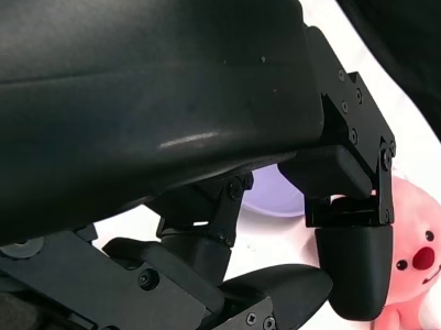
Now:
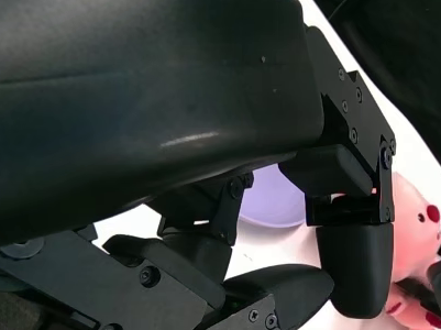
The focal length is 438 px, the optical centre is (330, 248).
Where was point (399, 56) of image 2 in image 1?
[402, 37]
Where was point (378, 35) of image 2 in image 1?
[380, 14]
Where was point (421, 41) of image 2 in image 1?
[425, 21]
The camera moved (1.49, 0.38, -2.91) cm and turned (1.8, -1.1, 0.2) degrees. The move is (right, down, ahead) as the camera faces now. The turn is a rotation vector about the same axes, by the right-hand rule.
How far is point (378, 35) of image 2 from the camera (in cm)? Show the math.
Same point in image 1: (380, 14)
Lens distortion: small
Corrected for the turn = (380, 14) rotated by (-1.8, 1.1, -0.2) degrees = (387, 31)
Parallax in x = 387 - 378 = 9 px, too small to triangulate
Estimated depth ≈ 89.3 cm
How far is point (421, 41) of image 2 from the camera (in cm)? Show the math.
Same point in image 1: (425, 21)
Lens distortion: small
Corrected for the turn = (425, 21) rotated by (-1.8, 1.1, -0.2) degrees = (432, 37)
Parallax in x = 432 - 421 = 11 px
Pixels from centre = 432 - 330 = 102 px
Depth = (focal length × move right - pixels from centre × move ahead) / parallax = (438 × 1.49 - 102 × (-2.91)) / 11 = (652.62 - (-296.82)) / 11 = 949.44 / 11 = 86.3 cm
